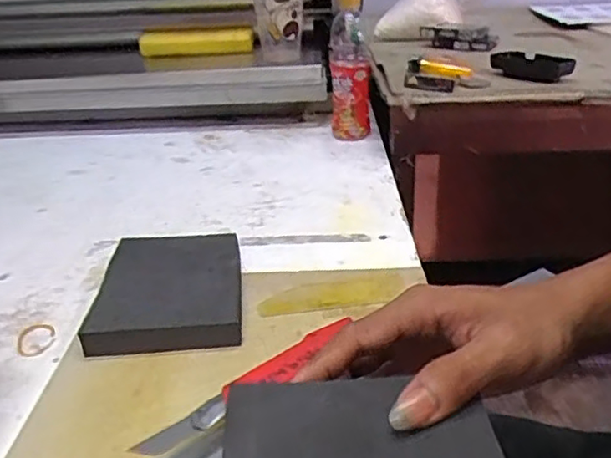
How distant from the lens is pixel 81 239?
0.664 metres

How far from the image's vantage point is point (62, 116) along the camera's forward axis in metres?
1.104

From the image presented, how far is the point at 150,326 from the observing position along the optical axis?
0.451m

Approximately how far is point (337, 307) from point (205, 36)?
789 millimetres

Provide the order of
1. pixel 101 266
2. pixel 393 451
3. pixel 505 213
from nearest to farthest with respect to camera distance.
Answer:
pixel 393 451 → pixel 101 266 → pixel 505 213

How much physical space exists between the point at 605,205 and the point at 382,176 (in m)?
0.782

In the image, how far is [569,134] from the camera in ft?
2.597

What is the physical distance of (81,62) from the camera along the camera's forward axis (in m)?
1.248

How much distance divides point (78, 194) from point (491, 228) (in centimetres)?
90.3

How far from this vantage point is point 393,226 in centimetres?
63.5

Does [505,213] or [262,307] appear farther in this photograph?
[505,213]

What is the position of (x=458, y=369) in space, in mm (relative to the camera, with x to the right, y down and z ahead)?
(66, 61, 266)

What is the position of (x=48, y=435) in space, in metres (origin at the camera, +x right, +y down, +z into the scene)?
(-0.162, 0.130, 0.386)

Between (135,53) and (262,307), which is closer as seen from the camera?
(262,307)

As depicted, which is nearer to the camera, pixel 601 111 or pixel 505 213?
pixel 601 111

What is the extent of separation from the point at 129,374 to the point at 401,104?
19.02 inches

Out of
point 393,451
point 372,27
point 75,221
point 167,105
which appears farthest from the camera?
point 372,27

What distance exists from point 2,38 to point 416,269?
1.124 meters

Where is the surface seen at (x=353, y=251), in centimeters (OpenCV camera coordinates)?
(4.6, 2.1, 59.3)

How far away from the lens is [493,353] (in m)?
0.269

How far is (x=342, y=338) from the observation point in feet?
0.985

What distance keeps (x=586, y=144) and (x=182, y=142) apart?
1.937 feet

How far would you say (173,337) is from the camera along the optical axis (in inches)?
17.83
